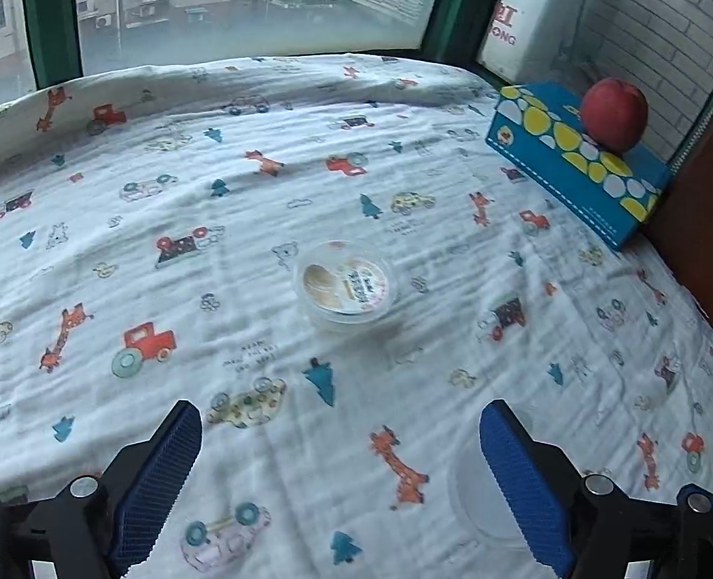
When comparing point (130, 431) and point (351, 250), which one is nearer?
point (130, 431)

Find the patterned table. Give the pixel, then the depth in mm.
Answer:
(14, 312), 212 mm

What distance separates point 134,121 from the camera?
357mm

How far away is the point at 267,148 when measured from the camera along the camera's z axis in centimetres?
37.8

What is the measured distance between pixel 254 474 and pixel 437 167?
0.35 metres

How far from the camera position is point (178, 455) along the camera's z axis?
0.294 ft

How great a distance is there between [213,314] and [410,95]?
1.356ft

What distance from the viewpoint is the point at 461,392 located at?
25.4 cm

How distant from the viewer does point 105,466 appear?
0.17 meters

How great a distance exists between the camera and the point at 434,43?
0.61m

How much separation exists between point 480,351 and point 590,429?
0.11 m

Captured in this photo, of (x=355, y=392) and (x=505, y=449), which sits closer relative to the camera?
(x=505, y=449)

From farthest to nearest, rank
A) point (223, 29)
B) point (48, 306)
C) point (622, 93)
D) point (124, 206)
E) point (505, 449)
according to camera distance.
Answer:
point (223, 29), point (622, 93), point (124, 206), point (48, 306), point (505, 449)

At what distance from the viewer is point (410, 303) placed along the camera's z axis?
292 mm

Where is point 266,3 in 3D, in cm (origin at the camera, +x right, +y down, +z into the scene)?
(-11.3, -37.5, 41.5)

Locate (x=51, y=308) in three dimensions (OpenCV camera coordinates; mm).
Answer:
(-216, 12, 224)

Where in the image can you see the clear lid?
(476, 497)

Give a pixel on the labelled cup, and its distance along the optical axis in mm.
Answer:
(347, 286), 264 mm

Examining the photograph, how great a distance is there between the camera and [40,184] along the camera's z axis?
0.952 ft

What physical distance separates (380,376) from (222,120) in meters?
0.33
